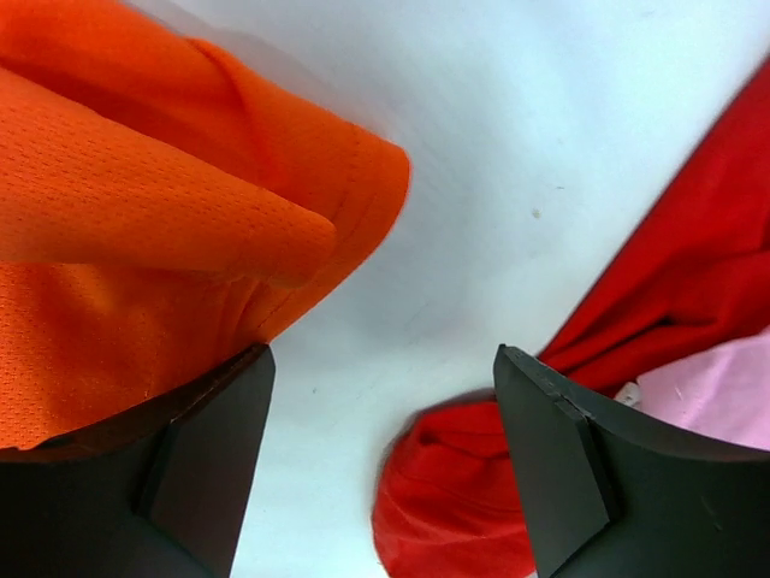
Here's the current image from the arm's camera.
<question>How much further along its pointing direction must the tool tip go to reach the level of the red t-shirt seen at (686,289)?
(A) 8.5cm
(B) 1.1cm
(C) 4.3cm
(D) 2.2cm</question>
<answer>C</answer>
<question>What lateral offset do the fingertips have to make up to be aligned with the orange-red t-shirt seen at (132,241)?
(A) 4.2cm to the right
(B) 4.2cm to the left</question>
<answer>B</answer>
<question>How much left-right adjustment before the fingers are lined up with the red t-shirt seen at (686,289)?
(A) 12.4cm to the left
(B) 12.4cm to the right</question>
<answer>B</answer>
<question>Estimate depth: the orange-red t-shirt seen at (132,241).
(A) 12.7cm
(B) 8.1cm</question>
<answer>B</answer>
